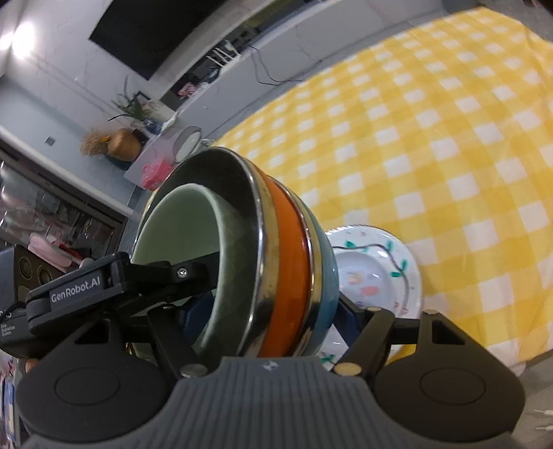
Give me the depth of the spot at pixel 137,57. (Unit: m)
1.50

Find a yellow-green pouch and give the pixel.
no yellow-green pouch in view

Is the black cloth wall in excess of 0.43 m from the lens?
black cloth wall not found

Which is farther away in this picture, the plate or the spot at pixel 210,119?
spot at pixel 210,119

